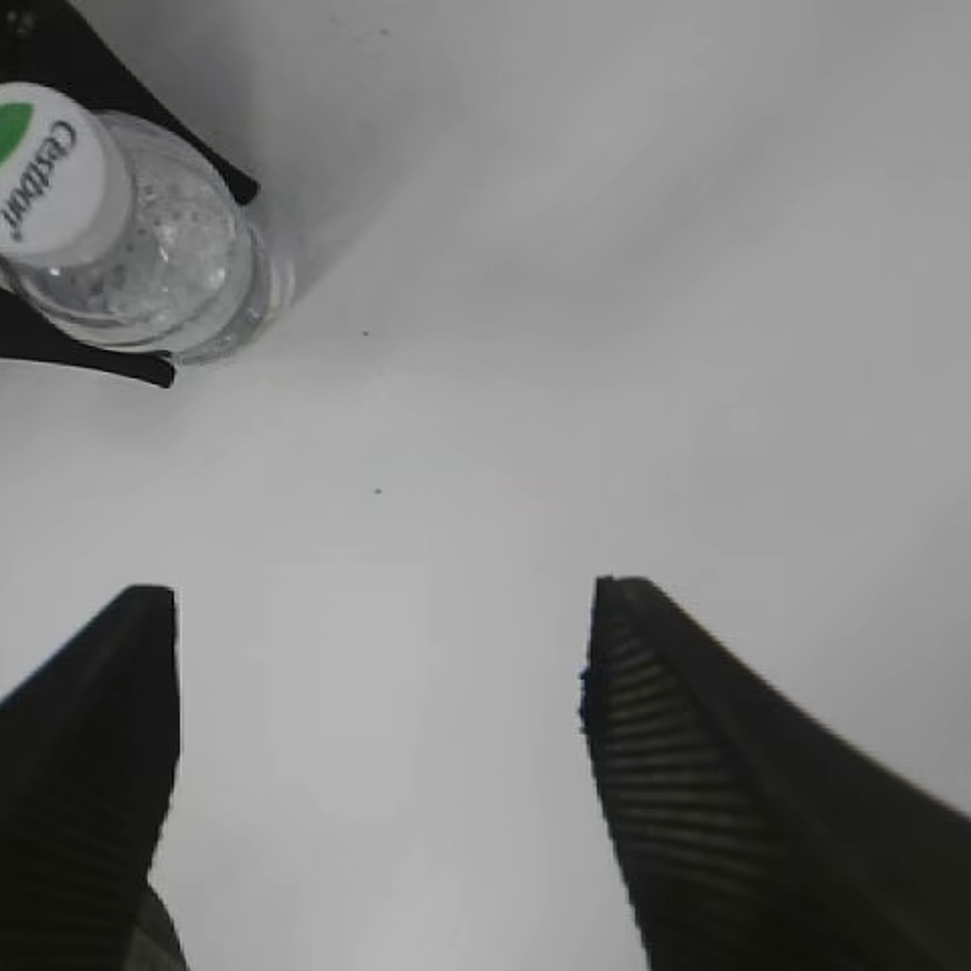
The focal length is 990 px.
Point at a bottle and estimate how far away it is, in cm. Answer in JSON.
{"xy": [114, 227], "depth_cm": 19.4}
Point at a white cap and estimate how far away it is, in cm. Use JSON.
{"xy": [37, 183], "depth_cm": 18.0}
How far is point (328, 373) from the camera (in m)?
0.36
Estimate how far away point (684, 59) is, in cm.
35.5
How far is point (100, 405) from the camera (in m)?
0.36
